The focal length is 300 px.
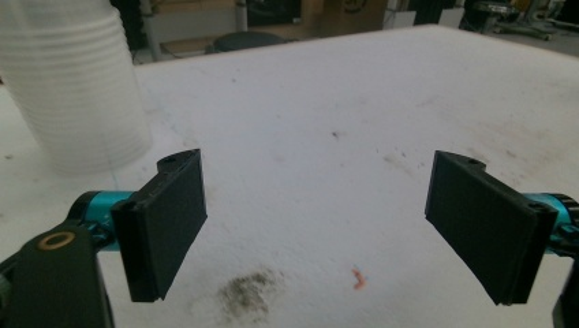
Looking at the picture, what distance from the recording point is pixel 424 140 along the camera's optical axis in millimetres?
250

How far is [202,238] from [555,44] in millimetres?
4411

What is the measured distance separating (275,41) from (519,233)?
4.300ft

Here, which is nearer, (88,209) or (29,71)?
(88,209)

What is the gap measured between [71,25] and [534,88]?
479 mm

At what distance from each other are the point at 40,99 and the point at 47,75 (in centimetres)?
1.5

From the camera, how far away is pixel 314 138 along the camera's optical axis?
9.69 inches

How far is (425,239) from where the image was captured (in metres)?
0.164

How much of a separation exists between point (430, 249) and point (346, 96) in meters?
0.198

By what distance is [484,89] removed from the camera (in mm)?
354

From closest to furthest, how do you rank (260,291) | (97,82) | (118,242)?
(118,242) < (260,291) < (97,82)

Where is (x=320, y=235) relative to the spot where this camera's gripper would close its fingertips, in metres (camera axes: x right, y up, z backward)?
(0.007, -0.034, -0.051)

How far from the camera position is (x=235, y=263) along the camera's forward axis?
148 millimetres

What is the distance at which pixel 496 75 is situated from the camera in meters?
0.401

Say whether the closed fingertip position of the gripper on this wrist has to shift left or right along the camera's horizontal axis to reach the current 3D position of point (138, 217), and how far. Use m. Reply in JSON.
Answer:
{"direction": "left", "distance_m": 0.045}

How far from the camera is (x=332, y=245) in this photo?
15.9 cm

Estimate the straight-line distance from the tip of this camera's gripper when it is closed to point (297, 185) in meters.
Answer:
0.085

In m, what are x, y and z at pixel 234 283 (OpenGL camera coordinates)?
(-0.025, -0.057, -0.139)

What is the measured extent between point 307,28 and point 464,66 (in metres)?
2.569

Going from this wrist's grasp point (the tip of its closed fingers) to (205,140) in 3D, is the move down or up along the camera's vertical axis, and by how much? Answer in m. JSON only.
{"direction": "up", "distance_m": 0.025}

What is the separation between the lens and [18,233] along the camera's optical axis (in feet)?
0.516

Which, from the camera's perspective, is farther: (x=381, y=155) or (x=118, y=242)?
(x=381, y=155)

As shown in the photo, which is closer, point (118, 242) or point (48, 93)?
point (118, 242)

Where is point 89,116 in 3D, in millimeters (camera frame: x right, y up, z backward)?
(-125, 29, -185)

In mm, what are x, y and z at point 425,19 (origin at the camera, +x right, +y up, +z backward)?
(611, 637, -1308)

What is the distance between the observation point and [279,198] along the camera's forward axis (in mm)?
186

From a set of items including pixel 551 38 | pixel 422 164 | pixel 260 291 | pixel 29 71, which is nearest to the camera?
pixel 260 291
